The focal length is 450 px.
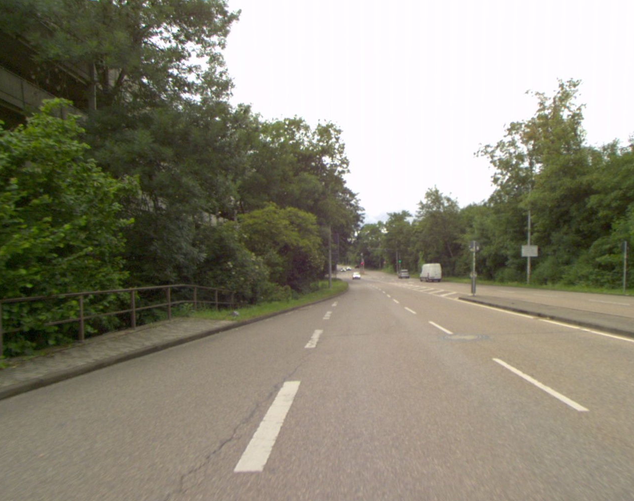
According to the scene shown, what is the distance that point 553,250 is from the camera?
33.6m

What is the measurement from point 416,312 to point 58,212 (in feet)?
40.2

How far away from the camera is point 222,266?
20.8 meters

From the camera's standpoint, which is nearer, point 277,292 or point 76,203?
point 76,203

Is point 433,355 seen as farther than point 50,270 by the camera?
No

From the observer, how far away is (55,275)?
8.48 metres

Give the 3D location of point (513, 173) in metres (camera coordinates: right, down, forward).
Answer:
(17.49, -6.73, 39.23)

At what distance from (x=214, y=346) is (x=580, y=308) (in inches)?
527

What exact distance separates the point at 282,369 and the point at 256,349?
2.36 meters

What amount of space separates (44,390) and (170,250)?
983 centimetres

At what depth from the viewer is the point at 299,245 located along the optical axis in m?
25.4

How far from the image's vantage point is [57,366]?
810 centimetres

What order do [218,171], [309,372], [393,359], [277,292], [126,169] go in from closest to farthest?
[309,372] → [393,359] → [126,169] → [218,171] → [277,292]

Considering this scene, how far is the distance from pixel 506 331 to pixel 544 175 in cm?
2417

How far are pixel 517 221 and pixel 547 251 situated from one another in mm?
5082

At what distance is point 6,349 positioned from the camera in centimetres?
802

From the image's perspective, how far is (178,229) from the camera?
17.8 m

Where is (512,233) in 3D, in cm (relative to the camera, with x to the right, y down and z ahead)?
(1844, -158, 4132)

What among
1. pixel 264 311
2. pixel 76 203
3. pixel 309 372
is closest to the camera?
pixel 309 372

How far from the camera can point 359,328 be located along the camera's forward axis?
43.5 feet

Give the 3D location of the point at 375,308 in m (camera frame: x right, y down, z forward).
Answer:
(2.67, 2.54, 19.52)

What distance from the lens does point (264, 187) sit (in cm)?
3253

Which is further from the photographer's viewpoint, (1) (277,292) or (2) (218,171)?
(1) (277,292)
